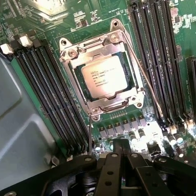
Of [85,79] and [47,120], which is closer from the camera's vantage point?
[85,79]

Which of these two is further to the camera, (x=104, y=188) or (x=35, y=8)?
(x=35, y=8)

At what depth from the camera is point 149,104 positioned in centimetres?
19.4

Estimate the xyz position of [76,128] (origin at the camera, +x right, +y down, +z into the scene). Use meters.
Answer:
(-0.027, 0.038, 0.204)

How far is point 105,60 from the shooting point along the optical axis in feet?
0.55

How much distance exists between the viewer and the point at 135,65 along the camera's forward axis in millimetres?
174

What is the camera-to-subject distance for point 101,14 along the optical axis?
0.16 m

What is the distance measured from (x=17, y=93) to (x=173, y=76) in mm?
173

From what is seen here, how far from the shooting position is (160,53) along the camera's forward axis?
16.8cm

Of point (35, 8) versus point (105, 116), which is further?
point (105, 116)

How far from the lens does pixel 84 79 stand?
176 millimetres

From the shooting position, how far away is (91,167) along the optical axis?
100 mm

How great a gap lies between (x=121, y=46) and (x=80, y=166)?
0.387ft

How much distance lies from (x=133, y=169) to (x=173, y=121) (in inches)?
5.04

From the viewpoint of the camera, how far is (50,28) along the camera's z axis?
0.17m

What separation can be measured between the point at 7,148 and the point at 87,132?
0.299 ft

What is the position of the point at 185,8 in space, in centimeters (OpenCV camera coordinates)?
(8.7, -8.8, 15.3)
